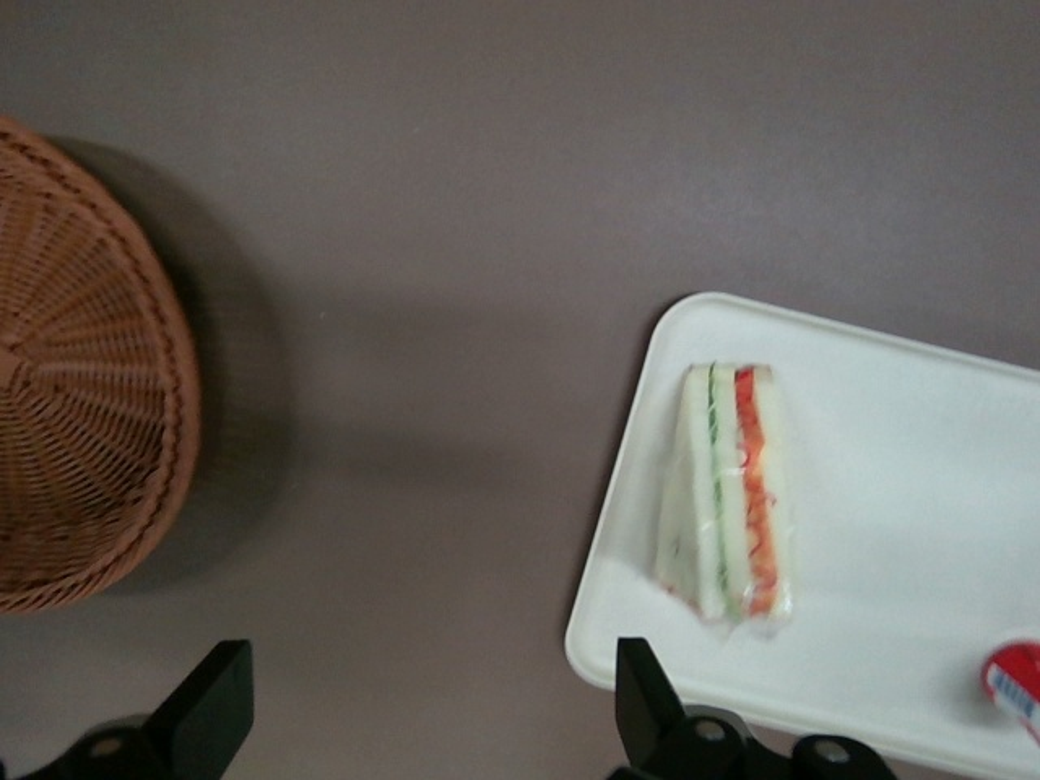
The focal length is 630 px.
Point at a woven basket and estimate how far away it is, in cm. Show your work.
Location: (99, 374)
Edges: (99, 186), (99, 589)
Size in pixels = 589 − 186 = 403 px
Actual size ≈ 23.0 cm
Depth = focal length × actual size ÷ size in pixels = 630 × 23.0 ÷ 403 = 36.0 cm
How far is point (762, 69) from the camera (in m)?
0.341
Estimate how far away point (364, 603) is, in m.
0.429
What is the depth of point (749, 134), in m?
0.348
